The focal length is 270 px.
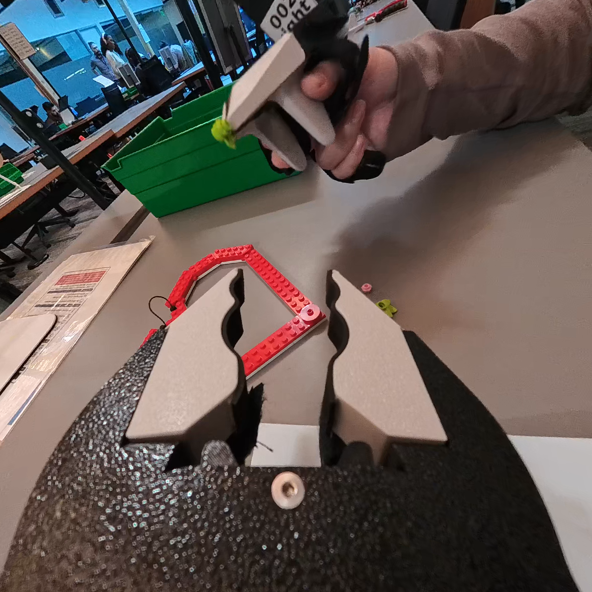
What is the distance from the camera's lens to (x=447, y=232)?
0.769 ft

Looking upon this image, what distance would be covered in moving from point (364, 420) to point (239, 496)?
0.107 ft

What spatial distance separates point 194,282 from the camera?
30.1cm

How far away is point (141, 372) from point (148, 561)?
1.76 inches

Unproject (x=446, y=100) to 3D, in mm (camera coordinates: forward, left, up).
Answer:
(244, -129, 167)

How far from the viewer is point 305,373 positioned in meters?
0.191

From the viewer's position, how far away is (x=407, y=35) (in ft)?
2.782

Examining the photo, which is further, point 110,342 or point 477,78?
point 110,342

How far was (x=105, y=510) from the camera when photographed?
4.7cm

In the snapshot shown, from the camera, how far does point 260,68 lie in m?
0.144

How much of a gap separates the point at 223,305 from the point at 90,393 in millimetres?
232

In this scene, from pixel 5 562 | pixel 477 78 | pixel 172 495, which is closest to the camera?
pixel 172 495

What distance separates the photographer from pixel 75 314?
1.135 ft

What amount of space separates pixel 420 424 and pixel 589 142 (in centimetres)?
184.1

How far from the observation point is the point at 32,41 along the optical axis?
4.711 m

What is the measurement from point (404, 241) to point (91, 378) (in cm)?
32.0

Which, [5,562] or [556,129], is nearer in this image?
[5,562]

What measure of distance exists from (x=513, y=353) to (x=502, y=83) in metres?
0.237

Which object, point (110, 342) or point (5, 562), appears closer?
point (5, 562)

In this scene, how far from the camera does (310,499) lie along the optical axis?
0.158 feet

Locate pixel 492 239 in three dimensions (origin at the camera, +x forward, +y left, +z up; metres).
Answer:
(0.216, -0.149, 0.043)

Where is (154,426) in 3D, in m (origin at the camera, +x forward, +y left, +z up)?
(0.062, 0.033, -0.030)

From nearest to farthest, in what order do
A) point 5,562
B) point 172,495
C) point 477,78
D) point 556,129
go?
1. point 172,495
2. point 5,562
3. point 477,78
4. point 556,129
